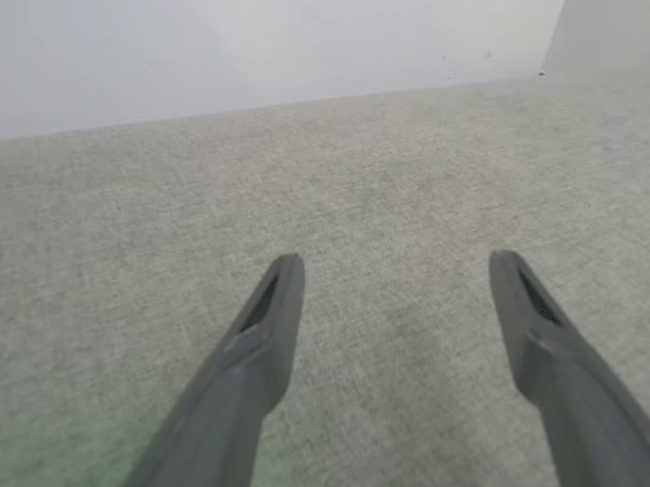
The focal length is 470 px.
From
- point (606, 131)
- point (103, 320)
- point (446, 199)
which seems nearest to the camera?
point (103, 320)

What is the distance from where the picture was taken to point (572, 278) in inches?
5.34

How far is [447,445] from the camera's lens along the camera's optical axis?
0.101 metres

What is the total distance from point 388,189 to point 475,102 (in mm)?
107

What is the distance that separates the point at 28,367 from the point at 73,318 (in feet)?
0.048

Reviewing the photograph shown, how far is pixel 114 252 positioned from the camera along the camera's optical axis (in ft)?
0.473

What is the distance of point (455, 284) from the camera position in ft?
0.441

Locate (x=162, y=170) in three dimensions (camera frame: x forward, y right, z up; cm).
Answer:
(17.9, -5.9, 2.8)

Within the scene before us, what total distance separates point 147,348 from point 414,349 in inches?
2.52

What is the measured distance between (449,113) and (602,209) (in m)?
0.092

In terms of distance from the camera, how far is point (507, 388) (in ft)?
0.361

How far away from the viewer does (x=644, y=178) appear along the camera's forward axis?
185mm

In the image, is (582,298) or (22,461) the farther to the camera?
(582,298)

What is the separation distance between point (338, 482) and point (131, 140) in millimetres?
158

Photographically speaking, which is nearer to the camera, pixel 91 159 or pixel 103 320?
pixel 103 320

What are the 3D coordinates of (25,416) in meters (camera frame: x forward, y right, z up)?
(0.108, -0.062, -0.035)

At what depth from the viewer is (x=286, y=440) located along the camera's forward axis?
0.103 metres

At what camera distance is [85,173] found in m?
0.178

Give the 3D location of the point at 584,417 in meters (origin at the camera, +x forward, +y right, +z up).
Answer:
(0.061, 0.035, -0.024)

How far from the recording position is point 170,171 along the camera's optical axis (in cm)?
17.9

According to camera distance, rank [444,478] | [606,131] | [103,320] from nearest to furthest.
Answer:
[444,478], [103,320], [606,131]

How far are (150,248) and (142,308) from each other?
0.077 ft

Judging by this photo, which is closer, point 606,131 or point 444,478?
point 444,478
